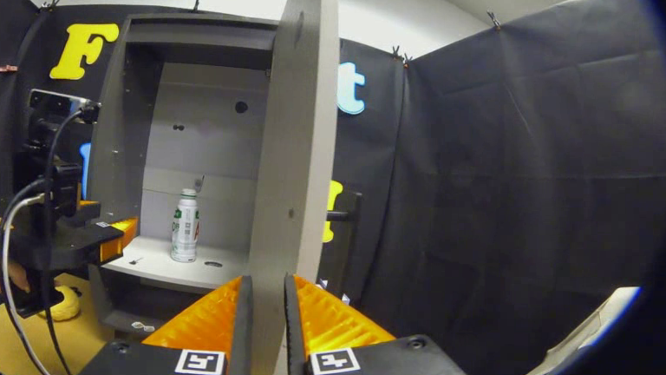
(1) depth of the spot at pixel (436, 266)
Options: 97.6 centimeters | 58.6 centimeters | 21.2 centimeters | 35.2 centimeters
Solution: 97.6 centimeters
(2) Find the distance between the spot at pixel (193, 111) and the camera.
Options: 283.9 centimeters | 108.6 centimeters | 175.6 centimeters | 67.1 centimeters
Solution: 67.1 centimeters
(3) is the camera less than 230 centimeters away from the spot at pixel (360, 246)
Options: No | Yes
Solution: Yes
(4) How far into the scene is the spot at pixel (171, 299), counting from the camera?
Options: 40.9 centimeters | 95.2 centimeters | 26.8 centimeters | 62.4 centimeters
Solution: 62.4 centimeters
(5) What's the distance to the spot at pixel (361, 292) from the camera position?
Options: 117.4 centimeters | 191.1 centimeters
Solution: 117.4 centimeters
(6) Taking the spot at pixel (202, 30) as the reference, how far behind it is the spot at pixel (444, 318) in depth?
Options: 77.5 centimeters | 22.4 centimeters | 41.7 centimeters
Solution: 41.7 centimeters
